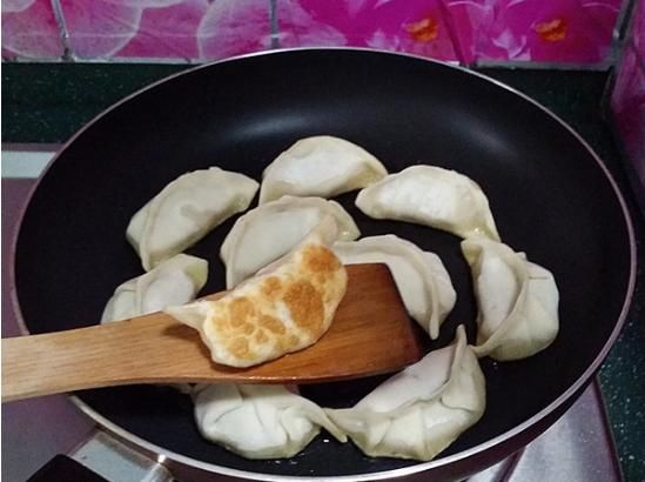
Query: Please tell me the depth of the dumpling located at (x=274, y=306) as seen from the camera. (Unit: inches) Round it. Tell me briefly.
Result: The camera sees the dumpling located at (x=274, y=306) at a depth of 22 in.
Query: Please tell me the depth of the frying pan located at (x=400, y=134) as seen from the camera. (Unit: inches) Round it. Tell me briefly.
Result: The camera sees the frying pan located at (x=400, y=134) at a depth of 28 in.
